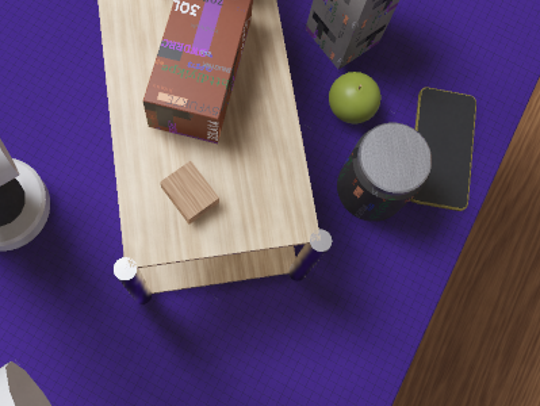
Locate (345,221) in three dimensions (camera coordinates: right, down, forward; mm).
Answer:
(92, 21, 924)

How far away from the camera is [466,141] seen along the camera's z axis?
3.124 feet

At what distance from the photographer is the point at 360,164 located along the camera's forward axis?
0.81m

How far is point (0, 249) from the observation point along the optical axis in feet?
2.85

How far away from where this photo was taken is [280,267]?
0.90 meters

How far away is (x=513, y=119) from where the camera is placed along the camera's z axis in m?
0.97

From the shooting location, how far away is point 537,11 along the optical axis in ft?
3.33

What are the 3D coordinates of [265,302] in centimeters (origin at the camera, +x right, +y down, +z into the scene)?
(-0.5, 11.4, 89.4)

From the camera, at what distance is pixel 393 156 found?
80.8 centimetres

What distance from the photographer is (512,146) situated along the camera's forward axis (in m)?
1.70

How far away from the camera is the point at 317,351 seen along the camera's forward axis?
885mm

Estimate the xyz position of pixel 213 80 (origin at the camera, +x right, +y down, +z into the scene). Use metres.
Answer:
(-0.051, -0.110, 0.670)
